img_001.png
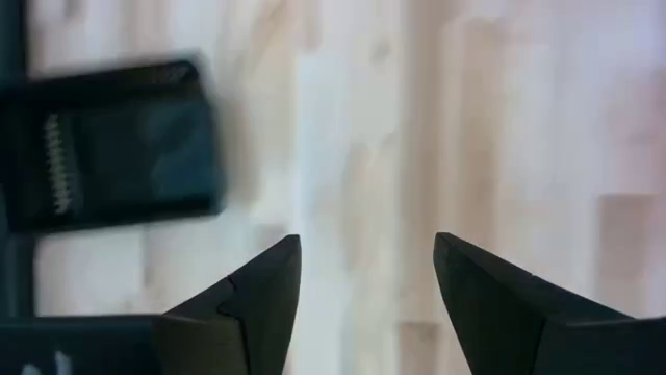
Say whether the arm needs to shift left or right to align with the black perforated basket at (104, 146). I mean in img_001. left
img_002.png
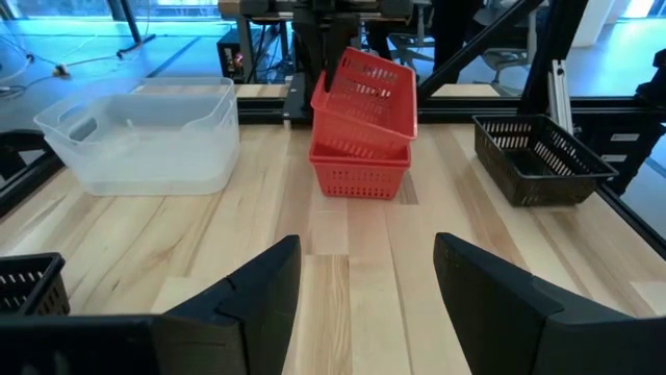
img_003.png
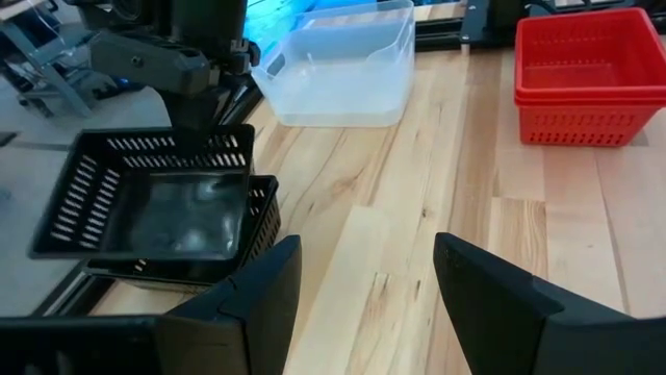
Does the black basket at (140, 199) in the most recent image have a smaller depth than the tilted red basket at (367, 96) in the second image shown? yes
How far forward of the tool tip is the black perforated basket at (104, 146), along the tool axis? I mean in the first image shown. approximately 18.0 centimeters
